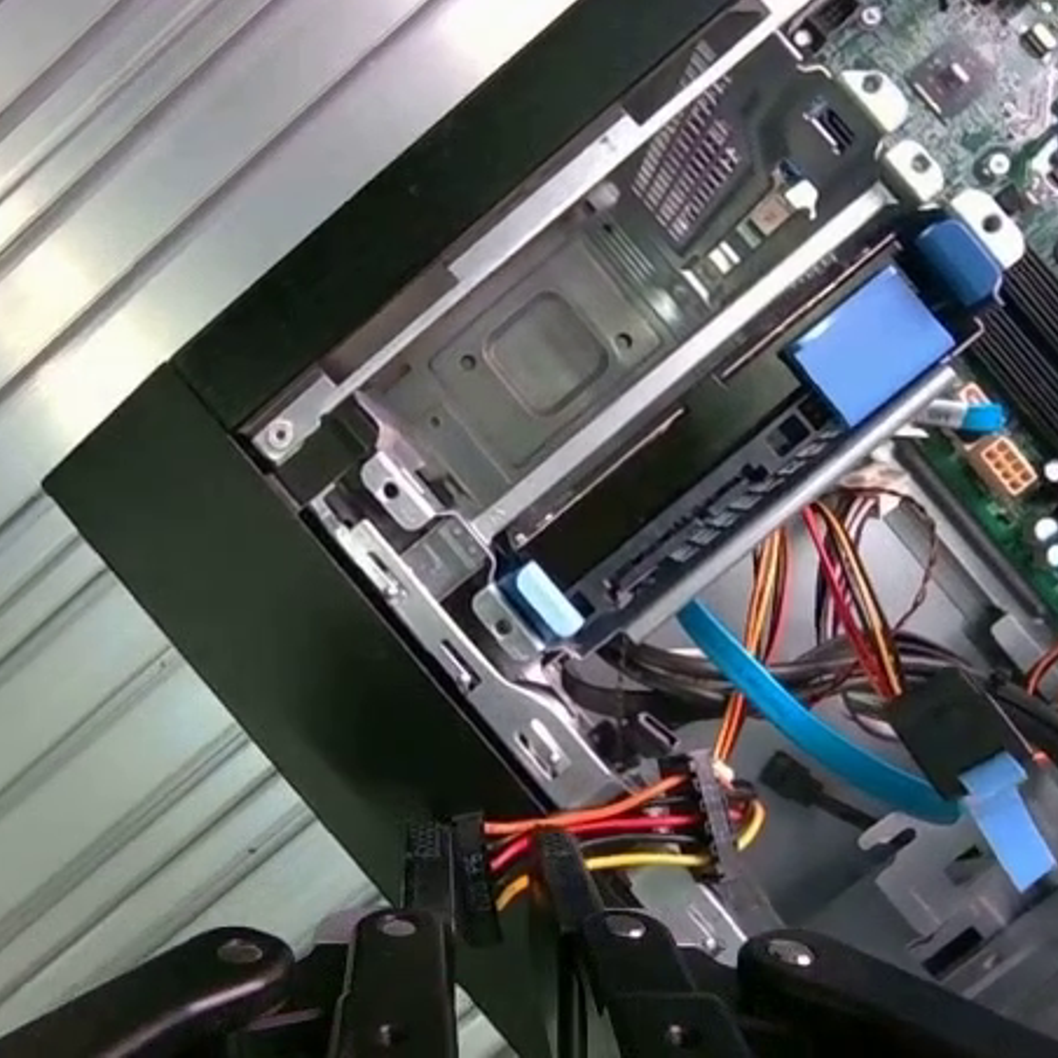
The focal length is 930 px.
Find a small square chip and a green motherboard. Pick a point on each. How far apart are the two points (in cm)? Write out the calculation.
Small square chip: pixel (951, 80), depth ≈ 31.2 cm
Green motherboard: pixel (918, 22), depth ≈ 31.3 cm
Gap in the image plane ≈ 2.3 cm
Depth gap = 31.3 − 31.2 = 0.1 cm
Distance = √(gap in the image plane² + depth gap²) = √(2.3² + 0.1²) = 2.3 cm
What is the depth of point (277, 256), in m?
0.353
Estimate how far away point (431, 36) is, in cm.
34.5
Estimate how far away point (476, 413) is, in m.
0.341
